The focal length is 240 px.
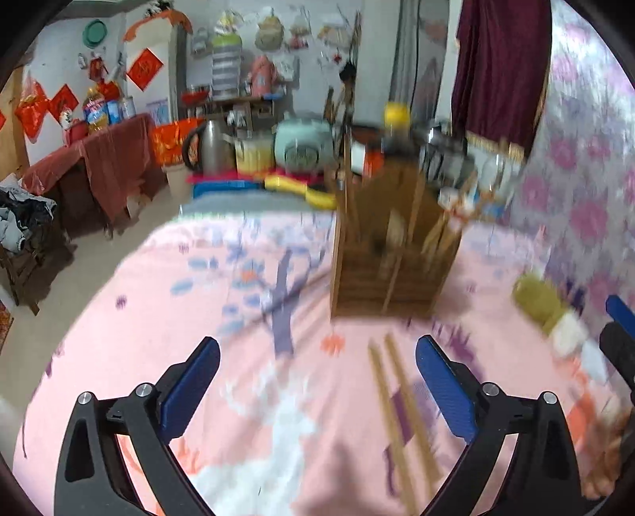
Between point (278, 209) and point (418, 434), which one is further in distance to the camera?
point (278, 209)

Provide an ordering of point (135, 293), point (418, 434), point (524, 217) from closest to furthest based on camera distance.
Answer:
point (418, 434) < point (135, 293) < point (524, 217)

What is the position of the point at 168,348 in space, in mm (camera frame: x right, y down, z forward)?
(-185, 96, 248)

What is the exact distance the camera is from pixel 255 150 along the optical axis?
30.75 inches

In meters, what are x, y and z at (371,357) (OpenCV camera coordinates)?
(0.061, 0.102, 0.268)

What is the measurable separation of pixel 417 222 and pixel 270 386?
264 mm

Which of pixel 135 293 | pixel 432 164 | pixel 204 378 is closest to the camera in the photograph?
pixel 204 378

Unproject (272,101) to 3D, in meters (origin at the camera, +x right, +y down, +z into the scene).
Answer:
(-0.370, -1.362, 1.597)

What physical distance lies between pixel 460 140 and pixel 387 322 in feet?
2.75

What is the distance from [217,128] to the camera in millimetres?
740

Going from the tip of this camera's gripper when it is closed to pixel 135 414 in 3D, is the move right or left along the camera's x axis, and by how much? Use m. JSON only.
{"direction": "left", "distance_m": 0.057}

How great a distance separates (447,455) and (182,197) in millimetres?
2064

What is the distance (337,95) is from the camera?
5.993ft

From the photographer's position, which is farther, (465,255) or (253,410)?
(465,255)

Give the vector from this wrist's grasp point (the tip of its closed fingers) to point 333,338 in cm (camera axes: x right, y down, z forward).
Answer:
(1.8, 4.8, 15.9)

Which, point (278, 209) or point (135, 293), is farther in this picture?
point (278, 209)

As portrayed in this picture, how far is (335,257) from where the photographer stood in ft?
0.91

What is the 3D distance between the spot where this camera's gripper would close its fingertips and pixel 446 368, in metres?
0.07

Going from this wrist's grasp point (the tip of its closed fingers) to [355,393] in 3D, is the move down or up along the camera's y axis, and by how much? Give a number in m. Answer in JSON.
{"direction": "down", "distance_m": 0.094}

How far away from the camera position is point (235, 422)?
0.19 metres

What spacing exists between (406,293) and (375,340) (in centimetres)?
7.1

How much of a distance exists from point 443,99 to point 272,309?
1303 millimetres

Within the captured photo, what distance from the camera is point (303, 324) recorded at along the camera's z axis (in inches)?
11.97

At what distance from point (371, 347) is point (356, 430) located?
0.11 m

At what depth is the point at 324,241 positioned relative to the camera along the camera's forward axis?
468mm

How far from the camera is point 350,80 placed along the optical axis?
166.5cm

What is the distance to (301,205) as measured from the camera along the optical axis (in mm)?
638
